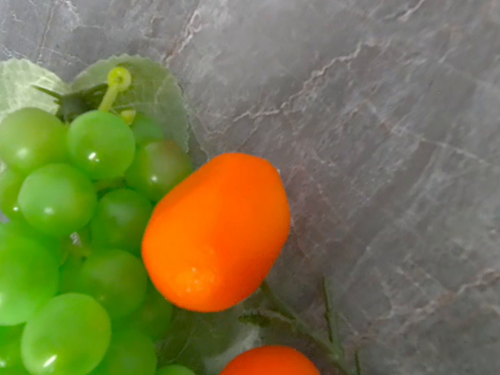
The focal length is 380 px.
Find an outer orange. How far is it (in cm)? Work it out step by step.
Location: (217, 231)
Endpoints: (154, 285), (283, 186)
Span in pixels = √((283 − 154)² + (285 − 186)²) = 163 px
Real span ≈ 3.7 cm
Depth = focal length × real span ÷ span in pixels = 380 × 3.7 ÷ 163 = 8.6 cm
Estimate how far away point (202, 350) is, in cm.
13.2
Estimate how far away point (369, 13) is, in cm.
11.0
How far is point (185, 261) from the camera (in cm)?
8.3
